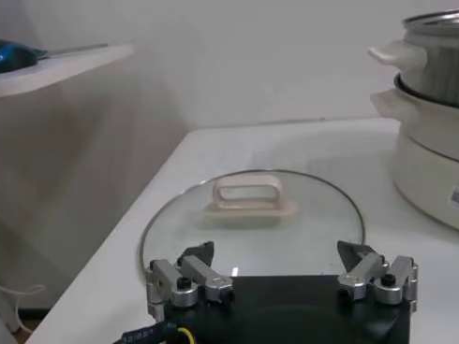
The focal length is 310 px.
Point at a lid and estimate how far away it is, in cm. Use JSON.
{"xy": [274, 216], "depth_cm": 41.5}
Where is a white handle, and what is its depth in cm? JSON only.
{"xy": [400, 54], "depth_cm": 33.0}
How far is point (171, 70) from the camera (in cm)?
69.6
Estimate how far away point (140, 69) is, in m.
0.700
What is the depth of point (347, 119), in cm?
70.8
